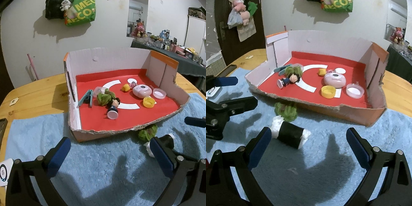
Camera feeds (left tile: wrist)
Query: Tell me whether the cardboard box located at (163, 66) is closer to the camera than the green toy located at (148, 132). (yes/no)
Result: No.
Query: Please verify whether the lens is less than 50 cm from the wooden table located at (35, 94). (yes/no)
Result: Yes.
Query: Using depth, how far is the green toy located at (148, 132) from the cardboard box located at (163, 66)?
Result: Looks like 0.228 m.
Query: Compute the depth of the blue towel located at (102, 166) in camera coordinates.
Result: Maybe 0.130 m.
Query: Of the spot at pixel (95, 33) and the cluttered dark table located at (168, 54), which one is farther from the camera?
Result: The spot at pixel (95, 33) is farther.
